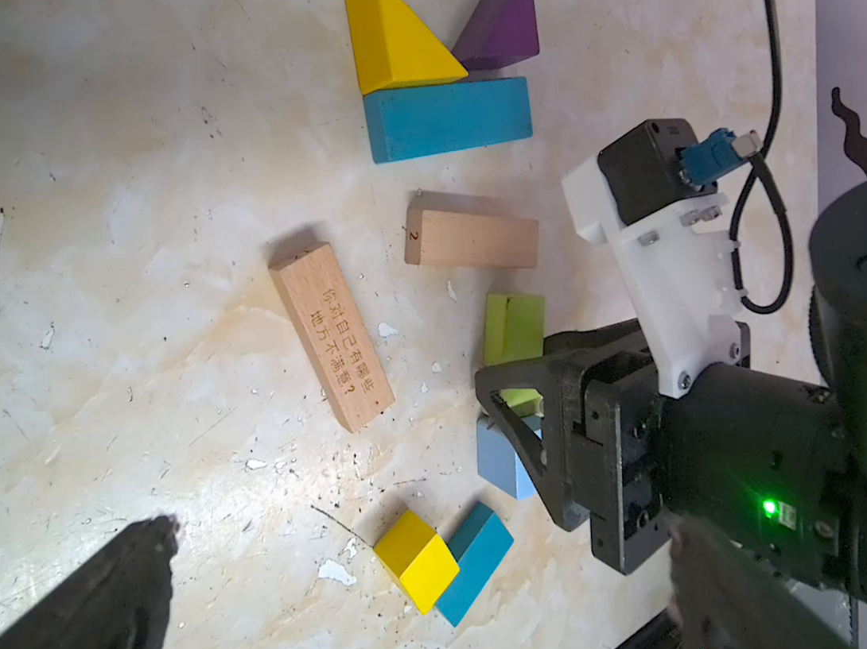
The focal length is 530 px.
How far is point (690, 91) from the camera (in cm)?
38.4
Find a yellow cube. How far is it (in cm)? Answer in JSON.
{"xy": [418, 561], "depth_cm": 23.9}
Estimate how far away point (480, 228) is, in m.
0.264
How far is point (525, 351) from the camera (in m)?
0.285
